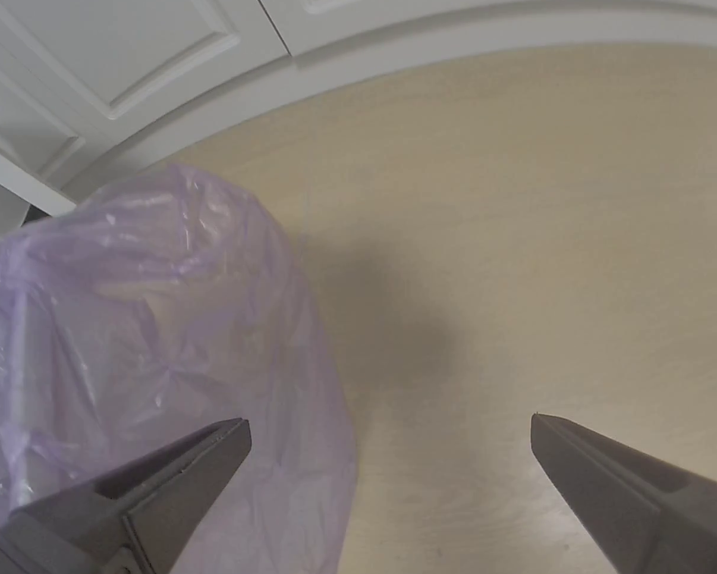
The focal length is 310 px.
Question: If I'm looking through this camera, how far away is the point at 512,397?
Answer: 22.1cm

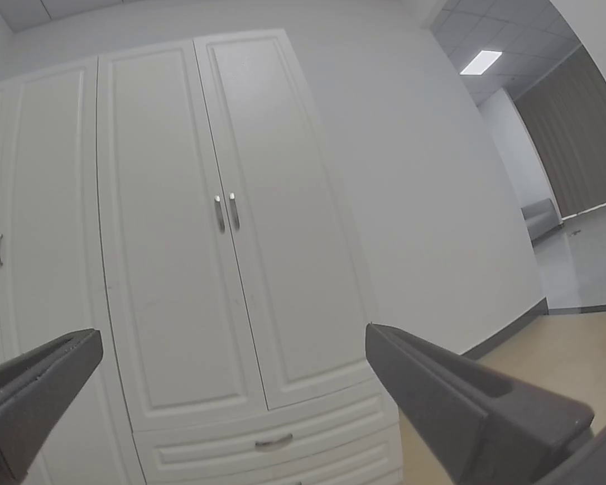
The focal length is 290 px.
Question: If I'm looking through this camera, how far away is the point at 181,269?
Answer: 78.8cm

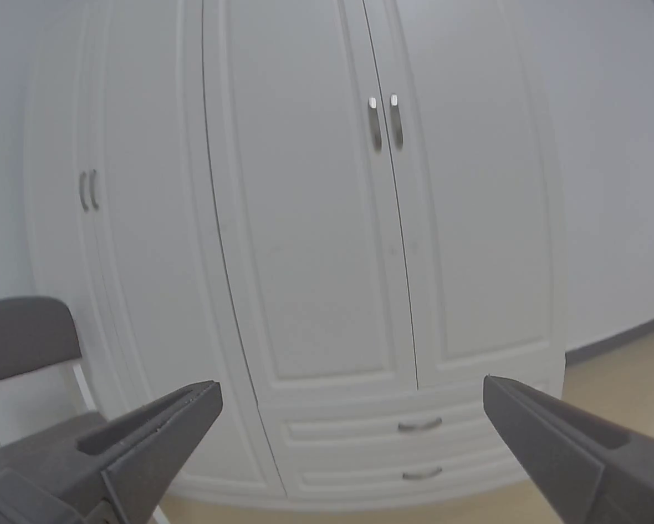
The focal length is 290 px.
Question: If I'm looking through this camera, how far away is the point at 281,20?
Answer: 52.9cm

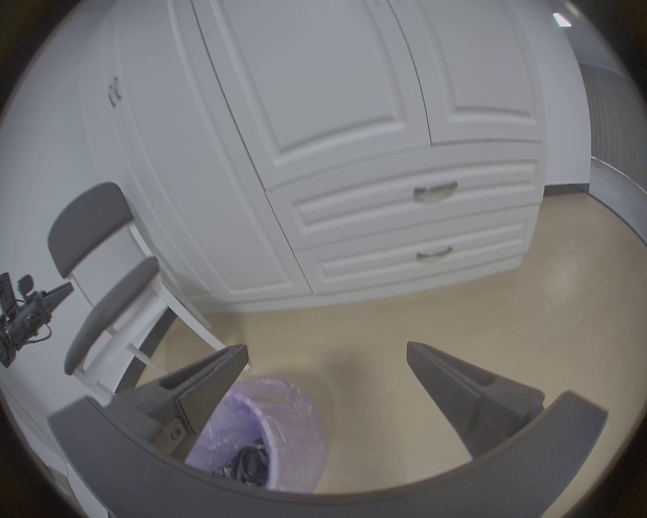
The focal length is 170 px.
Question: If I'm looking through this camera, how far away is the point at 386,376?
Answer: 38.3cm

